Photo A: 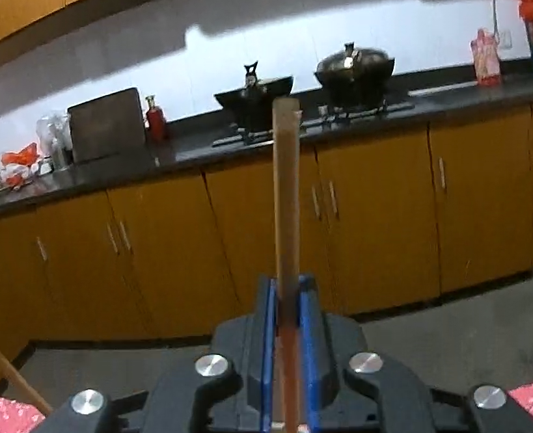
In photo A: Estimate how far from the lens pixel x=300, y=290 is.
11 cm
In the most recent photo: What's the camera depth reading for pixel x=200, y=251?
140 cm
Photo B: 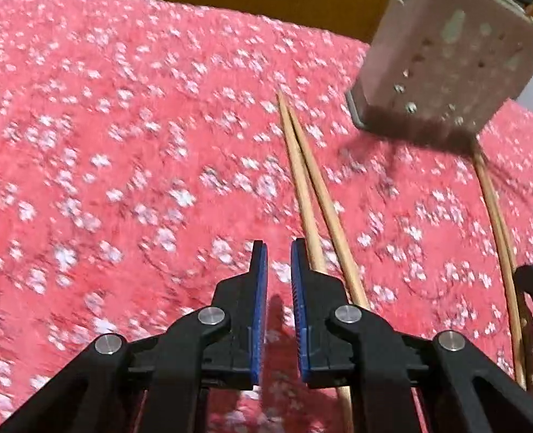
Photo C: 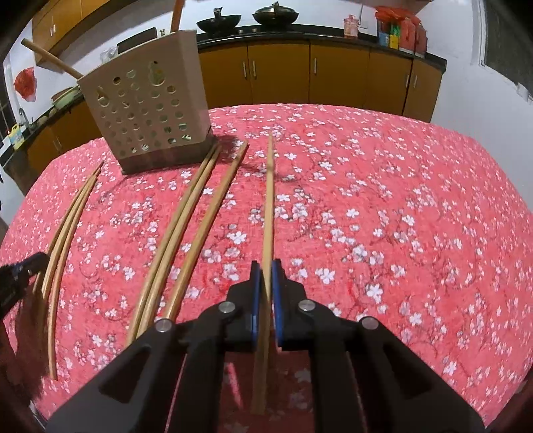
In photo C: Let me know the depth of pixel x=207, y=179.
19 cm
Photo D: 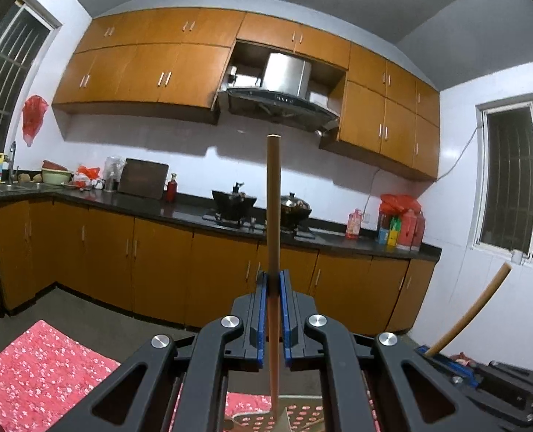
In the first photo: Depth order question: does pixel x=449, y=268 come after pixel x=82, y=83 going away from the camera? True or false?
false
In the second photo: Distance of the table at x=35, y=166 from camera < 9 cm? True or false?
false
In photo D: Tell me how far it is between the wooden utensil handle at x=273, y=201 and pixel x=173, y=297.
138 cm
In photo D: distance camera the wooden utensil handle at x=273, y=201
11 cm
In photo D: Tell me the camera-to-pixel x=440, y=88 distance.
156 cm
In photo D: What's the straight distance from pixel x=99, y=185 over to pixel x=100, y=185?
1 cm
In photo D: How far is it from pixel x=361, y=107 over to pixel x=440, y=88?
121 cm
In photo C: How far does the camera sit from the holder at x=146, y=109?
15 cm
